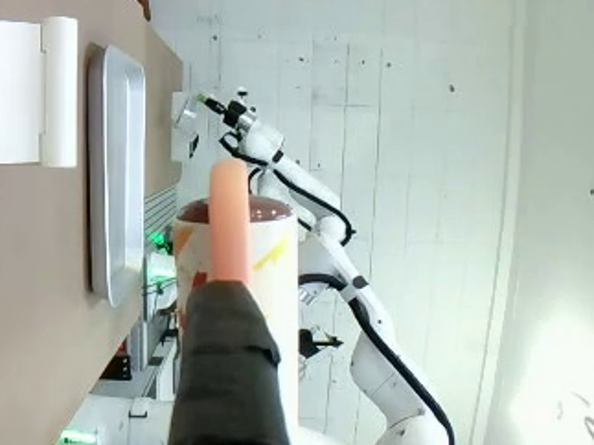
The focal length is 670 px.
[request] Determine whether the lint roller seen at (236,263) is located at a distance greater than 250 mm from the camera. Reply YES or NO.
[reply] NO.
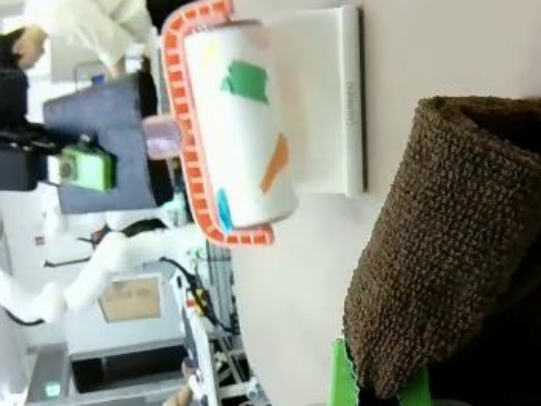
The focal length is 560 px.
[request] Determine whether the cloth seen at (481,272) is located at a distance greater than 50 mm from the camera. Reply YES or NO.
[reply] YES.
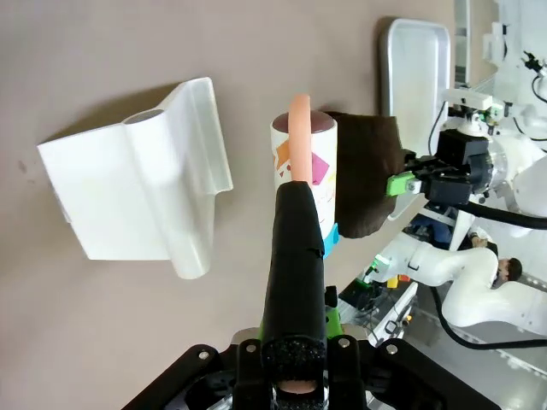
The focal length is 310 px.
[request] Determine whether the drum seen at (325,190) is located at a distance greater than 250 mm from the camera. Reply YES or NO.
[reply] NO.
